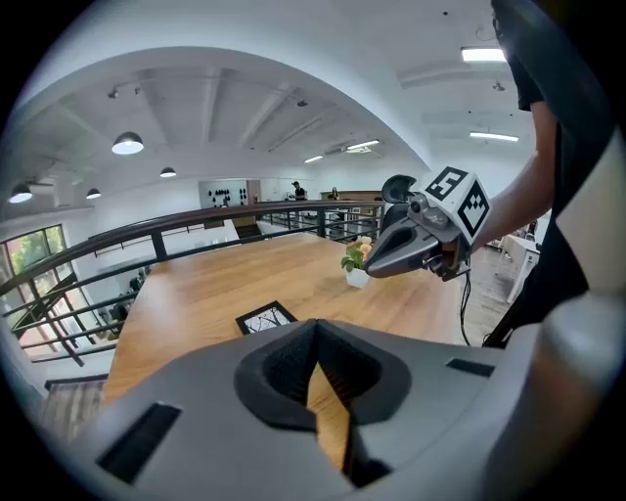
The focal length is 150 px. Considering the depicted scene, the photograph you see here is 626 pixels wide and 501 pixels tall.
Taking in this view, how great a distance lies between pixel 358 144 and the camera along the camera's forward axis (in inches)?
161.34

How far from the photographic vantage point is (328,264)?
0.605 metres

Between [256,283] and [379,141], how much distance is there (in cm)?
515.8

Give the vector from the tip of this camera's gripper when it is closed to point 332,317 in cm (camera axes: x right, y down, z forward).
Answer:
(3.5, 10.9, 21.5)

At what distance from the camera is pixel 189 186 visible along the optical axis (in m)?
4.120

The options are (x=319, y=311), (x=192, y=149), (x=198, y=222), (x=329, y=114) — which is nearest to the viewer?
(x=319, y=311)

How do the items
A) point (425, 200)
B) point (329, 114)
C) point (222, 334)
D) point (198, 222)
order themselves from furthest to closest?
point (329, 114) → point (198, 222) → point (222, 334) → point (425, 200)

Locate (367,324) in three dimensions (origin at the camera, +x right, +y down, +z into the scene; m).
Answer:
(0.121, 0.172, 0.300)

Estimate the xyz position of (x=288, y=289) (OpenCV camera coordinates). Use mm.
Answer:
(-78, 125, 437)

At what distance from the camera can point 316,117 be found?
3.279 m

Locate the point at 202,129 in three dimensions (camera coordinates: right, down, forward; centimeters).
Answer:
(-327.9, -352.8, 302.9)

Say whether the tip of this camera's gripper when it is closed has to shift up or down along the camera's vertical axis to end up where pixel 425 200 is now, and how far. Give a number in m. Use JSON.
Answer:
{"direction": "up", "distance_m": 0.122}

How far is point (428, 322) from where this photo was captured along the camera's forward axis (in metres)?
0.279

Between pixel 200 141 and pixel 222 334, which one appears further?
pixel 200 141

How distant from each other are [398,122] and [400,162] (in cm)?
285.0

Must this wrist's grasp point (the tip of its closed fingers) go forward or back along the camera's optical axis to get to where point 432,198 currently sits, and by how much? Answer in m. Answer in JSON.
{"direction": "forward", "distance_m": 0.053}

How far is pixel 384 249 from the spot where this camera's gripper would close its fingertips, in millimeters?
164

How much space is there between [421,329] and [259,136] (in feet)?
20.142

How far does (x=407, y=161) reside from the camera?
4.006m

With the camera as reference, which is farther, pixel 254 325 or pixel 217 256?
pixel 217 256

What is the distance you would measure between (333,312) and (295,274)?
22.5cm

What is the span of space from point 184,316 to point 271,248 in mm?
555

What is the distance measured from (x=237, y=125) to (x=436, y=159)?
20.229ft

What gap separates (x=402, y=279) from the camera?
18.65 inches

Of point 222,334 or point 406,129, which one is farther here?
point 406,129

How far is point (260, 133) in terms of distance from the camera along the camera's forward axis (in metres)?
4.102

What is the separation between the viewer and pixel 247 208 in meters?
0.929
